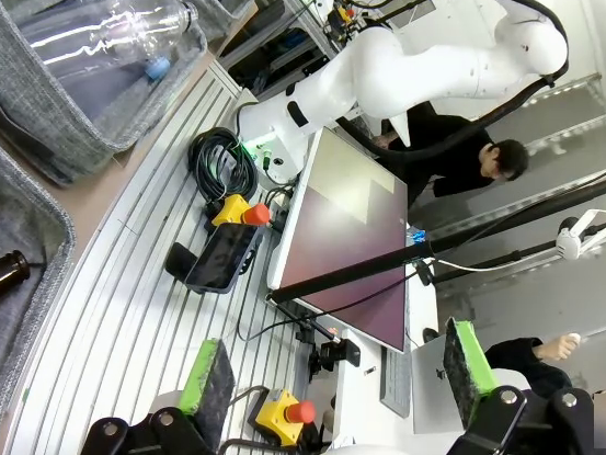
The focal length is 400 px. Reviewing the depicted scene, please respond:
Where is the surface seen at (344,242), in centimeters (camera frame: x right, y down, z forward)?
(9.9, 3.6, 94.2)

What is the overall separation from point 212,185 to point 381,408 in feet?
1.96

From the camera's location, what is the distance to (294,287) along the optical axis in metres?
0.63

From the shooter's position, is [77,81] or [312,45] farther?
[312,45]

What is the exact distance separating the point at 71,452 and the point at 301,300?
0.50 metres

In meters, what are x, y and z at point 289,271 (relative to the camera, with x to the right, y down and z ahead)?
(-0.027, 0.088, 0.796)

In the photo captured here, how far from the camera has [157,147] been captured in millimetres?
675

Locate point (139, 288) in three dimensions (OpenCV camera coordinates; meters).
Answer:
(-0.246, 0.091, 0.559)

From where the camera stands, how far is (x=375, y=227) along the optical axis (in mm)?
1046

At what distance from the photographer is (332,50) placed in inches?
72.00

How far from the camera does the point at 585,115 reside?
2763mm

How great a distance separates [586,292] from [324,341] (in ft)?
7.14

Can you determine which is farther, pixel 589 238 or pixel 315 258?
pixel 589 238

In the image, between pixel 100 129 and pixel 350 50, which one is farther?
pixel 350 50

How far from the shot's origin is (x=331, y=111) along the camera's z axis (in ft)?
2.62

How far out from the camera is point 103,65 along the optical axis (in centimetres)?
42.5

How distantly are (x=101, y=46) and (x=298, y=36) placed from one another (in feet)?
6.66

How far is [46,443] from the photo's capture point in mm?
351

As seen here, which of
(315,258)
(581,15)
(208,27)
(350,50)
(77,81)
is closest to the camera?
(77,81)

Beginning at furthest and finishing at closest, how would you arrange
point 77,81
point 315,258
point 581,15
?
point 581,15 > point 315,258 > point 77,81

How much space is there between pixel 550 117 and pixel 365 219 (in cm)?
299.9

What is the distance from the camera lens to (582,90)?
2899mm

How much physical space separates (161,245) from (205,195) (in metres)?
0.15
